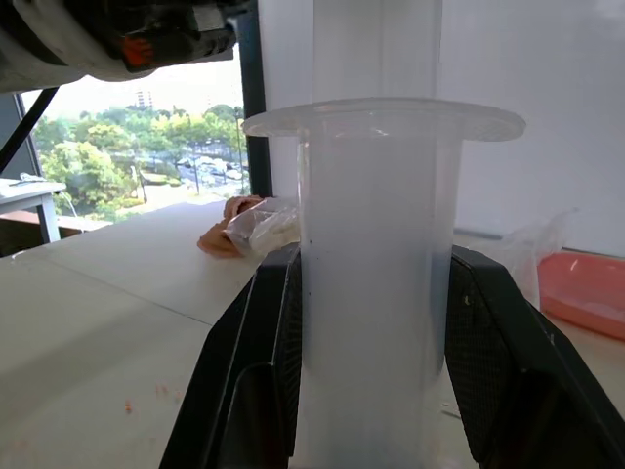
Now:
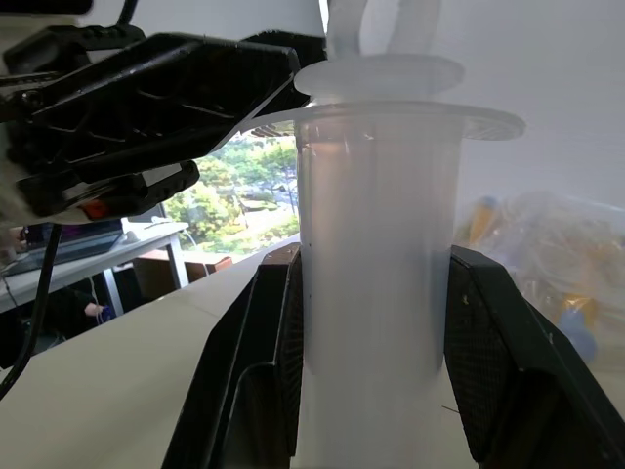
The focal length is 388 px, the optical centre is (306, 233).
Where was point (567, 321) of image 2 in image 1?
hidden
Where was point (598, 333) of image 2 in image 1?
hidden
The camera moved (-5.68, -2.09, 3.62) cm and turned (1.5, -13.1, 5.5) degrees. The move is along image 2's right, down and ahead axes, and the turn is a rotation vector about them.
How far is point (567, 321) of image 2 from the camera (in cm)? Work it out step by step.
Match in image 1: hidden, so can't triangulate
Depth by eye ~ 32.2 cm
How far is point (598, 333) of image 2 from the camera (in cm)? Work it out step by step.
Match in image 1: hidden, so can't triangulate
Depth by eye ~ 30.9 cm
